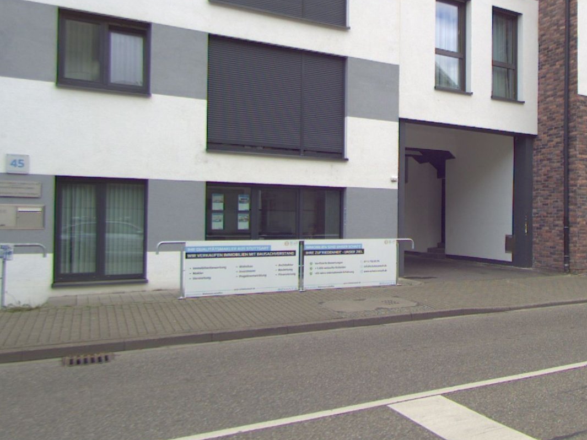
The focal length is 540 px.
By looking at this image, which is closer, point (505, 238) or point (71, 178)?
point (71, 178)

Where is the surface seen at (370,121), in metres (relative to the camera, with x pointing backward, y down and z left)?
(-11.89, -2.11, -1.71)

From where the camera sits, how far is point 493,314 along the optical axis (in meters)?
8.76

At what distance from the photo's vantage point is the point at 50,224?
10.0 metres

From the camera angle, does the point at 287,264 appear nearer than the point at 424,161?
Yes

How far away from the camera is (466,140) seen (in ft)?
52.7

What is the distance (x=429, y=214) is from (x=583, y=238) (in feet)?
20.4

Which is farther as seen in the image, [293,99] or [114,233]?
[293,99]

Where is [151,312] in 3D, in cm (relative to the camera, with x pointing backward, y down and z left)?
(-881, 135, 209)

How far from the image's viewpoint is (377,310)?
28.5 ft

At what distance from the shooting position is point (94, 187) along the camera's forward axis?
33.8 ft

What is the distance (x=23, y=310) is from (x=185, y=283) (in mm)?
2585

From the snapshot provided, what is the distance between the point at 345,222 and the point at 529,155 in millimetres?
5870

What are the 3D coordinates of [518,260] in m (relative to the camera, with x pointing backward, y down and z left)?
(-13.94, 1.08, -6.09)

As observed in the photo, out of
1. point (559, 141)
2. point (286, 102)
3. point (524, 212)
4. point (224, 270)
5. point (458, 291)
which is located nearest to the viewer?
point (224, 270)

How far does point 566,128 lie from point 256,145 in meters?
7.71

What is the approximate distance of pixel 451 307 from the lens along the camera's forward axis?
8897 millimetres

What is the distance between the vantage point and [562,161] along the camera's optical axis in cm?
1263

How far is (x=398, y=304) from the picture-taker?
30.0ft

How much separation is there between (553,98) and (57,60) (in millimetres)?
11080

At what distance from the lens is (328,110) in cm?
1172

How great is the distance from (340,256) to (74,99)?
209 inches

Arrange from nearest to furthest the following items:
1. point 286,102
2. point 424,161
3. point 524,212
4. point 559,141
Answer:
1. point 286,102
2. point 559,141
3. point 524,212
4. point 424,161
